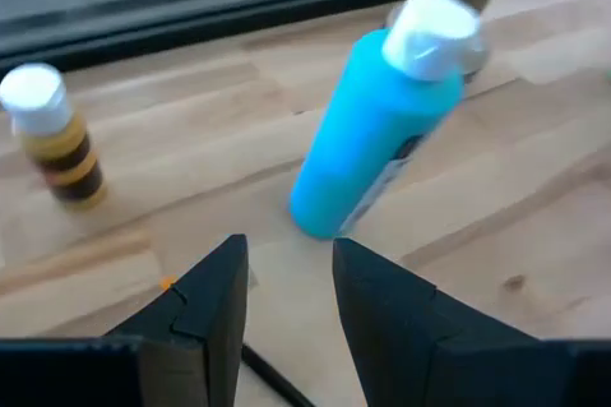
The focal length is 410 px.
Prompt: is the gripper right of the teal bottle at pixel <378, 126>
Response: no

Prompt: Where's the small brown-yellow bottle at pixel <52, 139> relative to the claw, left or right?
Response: left

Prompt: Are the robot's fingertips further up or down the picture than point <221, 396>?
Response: up

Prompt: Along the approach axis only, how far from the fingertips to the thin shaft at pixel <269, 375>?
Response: approx. 8.2 cm

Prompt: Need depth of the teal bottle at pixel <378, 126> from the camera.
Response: approx. 17.2 cm

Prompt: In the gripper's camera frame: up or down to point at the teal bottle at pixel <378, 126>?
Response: up

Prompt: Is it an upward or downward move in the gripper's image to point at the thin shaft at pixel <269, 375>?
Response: down

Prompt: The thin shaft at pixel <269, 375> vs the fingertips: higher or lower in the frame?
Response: lower

